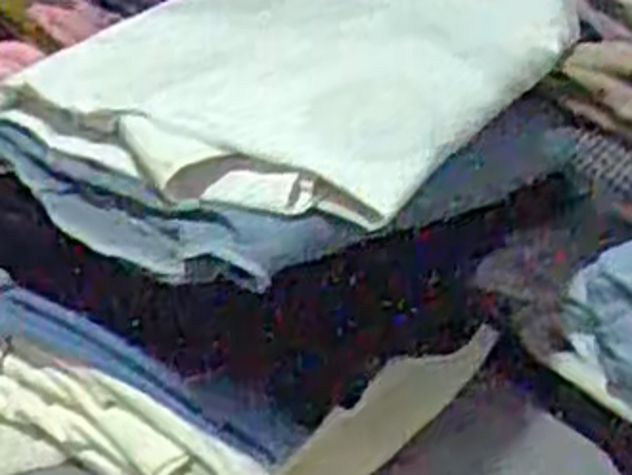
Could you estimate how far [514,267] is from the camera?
0.66 m

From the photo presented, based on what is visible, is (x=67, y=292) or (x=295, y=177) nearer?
(x=295, y=177)

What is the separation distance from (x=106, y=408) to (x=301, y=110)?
17.1 cm

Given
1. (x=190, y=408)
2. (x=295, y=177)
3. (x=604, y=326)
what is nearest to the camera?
(x=295, y=177)

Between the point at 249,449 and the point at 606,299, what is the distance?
216mm

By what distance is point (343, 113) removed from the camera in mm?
603

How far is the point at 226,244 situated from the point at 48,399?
6.41 inches

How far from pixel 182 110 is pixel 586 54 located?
213mm

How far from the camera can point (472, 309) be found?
666 mm

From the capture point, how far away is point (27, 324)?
615 millimetres

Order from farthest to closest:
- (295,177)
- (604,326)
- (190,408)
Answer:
(604,326), (190,408), (295,177)

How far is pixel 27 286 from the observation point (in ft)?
2.01

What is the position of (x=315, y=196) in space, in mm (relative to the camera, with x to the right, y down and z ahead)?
(-1, -17, 518)

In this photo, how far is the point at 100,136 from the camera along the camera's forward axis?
1.936ft

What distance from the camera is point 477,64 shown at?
620mm

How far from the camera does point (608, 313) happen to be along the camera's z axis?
67.6 centimetres

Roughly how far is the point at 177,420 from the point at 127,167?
0.12 metres

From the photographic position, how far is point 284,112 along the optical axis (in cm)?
59.6

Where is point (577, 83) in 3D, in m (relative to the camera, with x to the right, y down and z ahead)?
(0.129, -0.076, 0.628)

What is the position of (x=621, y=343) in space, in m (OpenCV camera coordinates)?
(0.162, 0.057, 0.675)

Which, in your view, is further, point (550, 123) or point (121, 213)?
point (550, 123)

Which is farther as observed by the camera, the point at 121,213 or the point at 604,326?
the point at 604,326

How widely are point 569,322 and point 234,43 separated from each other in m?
0.23
